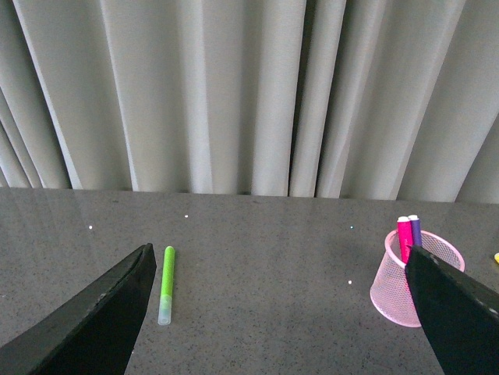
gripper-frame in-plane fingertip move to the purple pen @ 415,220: 19cm right, 15cm down
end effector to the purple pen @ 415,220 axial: 23cm
